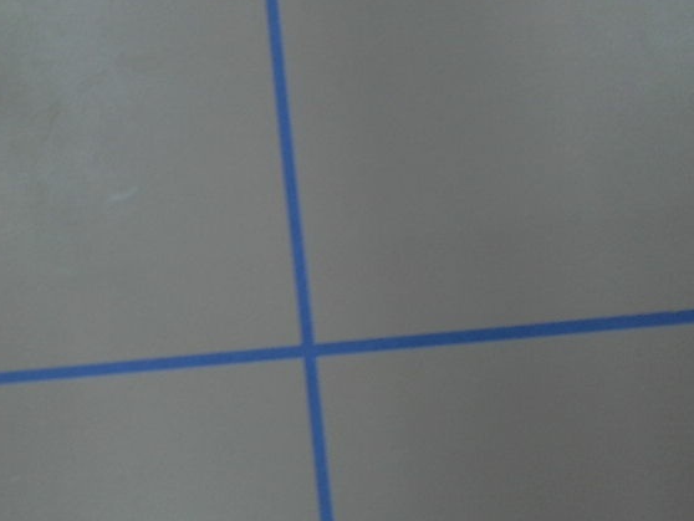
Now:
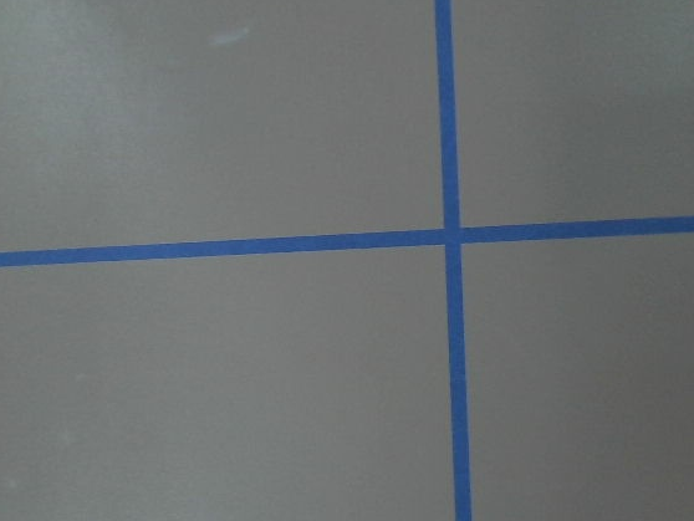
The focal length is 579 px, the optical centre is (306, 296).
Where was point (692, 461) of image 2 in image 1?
[557, 494]
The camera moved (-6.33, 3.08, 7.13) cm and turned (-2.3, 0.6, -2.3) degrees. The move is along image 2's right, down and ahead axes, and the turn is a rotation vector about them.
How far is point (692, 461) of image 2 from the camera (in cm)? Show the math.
Match in image 1: (557, 494)
Lens distortion: small
Without the rotation = (557, 494) rotated by (2.3, -0.6, 2.3) degrees = (539, 477)
Parallax in x = 539 − 692 = -153 px
Pixels from centre = 539 − 306 = 233 px
Depth = (focal length × move right − pixels from centre × move ahead) / parallax = (579 × (-6.33) − 233 × 7.13) / (-153) = (-3665.07 − 1661.29) / (-153) = -5326.36 / (-153) = 34.8 cm
